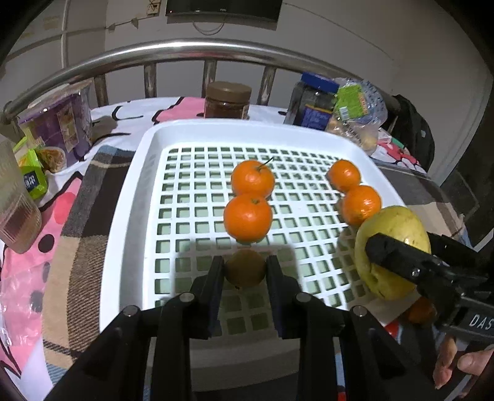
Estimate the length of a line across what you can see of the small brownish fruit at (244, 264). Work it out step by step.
Real size ≈ 2.5 cm
Opposite edges: (244, 248), (246, 287)
Size in the image = √((246 - 244)² + (287 - 248)²) = 39 px
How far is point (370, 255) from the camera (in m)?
0.10
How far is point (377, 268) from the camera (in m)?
0.10
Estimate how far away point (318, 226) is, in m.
0.17
